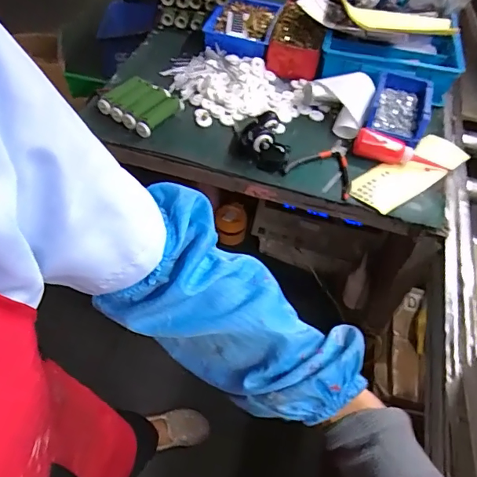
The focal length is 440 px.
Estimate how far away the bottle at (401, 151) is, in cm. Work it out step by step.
Edge pixels: (354, 140), (441, 167)
Real size across the line of sight ≈ 16.6 cm
Size in pixels = √((441 − 354)² + (167 − 140)²) = 91 px
Depth = focal length × real size / size in pixels = 440 × 16.6 / 91 = 80.3 cm
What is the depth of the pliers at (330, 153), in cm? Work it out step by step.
Edge pixels: (281, 171), (348, 171)
Real size across the line of sight ≈ 11.9 cm
Size in pixels = 348 − 281 = 67 px
Depth = focal length × real size / size in pixels = 440 × 11.9 / 67 = 78.1 cm
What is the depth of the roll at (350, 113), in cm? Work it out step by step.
Edge pixels: (303, 91), (375, 91)
Real size across the line of sight ≈ 14.0 cm
Size in pixels = 375 − 303 = 72 px
Depth = focal length × real size / size in pixels = 440 × 14.0 / 72 = 85.6 cm
